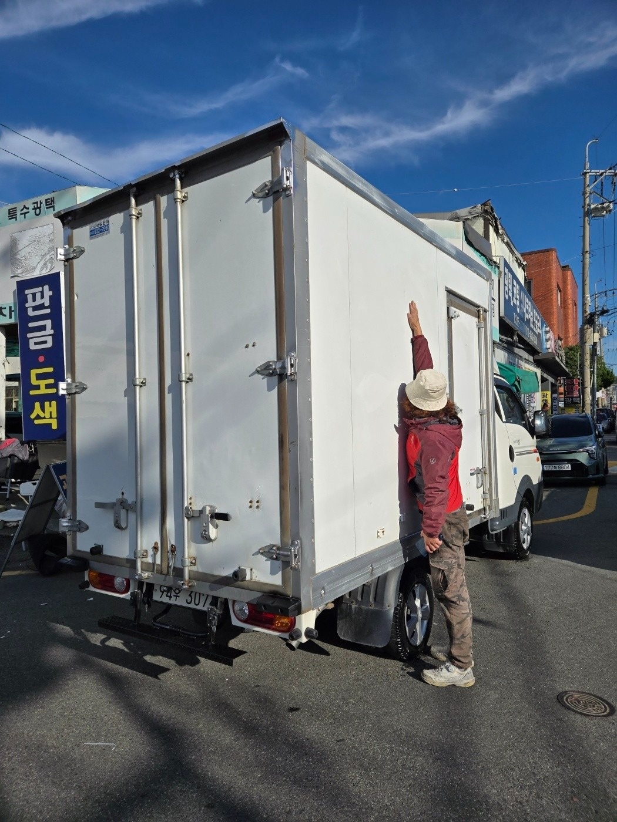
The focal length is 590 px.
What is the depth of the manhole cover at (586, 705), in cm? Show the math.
Opposite edges: (557, 695), (614, 712)
True size ≈ 35.8 cm
Apparent size = √((614 − 557)² + (712 − 695)²) = 59 px
Distance = focal length × true size / apparent size = 590 × 35.8 / 59 = 358.0 cm
